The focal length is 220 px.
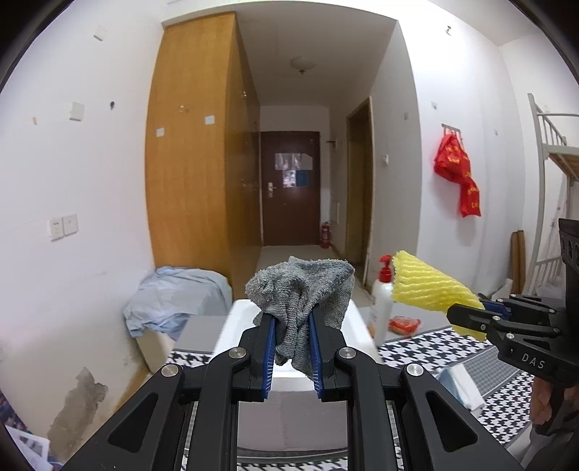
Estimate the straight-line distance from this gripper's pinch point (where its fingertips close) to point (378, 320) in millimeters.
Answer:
357

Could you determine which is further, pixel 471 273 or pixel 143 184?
pixel 471 273

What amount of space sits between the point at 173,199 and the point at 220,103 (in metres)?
0.693

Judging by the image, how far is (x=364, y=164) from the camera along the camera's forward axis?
99.92 inches

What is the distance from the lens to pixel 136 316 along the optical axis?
0.961 meters

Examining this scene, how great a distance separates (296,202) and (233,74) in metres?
2.716

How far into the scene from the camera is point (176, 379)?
0.061m

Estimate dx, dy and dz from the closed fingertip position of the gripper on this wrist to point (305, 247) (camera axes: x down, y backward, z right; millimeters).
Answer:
(-111, -3730, 240)

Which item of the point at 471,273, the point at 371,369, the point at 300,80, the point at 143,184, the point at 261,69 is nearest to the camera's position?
the point at 371,369

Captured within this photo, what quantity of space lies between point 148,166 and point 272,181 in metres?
2.668

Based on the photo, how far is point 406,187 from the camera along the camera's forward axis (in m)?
1.448

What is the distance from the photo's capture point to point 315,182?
12.344 ft

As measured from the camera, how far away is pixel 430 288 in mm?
158

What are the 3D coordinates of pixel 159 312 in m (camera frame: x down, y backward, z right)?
(0.316, -0.992, -0.690)

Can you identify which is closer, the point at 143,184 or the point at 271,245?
the point at 143,184

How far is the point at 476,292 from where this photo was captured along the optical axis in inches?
59.83

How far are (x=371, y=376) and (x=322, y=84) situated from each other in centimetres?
339.5

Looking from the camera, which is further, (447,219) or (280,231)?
(280,231)

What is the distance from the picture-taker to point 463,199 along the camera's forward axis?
1245mm

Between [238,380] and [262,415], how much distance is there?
0.165 m

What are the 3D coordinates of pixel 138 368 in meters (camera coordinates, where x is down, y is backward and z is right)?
(0.730, -1.013, -0.958)

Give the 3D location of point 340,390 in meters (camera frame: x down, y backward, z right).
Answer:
(0.049, -0.068, 0.018)

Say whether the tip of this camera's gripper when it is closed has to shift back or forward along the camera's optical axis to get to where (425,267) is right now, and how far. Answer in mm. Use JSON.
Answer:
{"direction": "forward", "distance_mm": 41}

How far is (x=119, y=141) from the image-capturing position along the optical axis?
87.8 cm

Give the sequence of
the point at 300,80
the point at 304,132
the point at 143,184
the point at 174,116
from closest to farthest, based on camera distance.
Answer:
the point at 174,116
the point at 143,184
the point at 300,80
the point at 304,132

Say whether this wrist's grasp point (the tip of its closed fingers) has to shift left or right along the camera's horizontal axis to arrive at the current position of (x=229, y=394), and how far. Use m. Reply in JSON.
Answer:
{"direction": "left", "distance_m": 0.019}

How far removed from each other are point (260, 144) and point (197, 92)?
256.5 centimetres
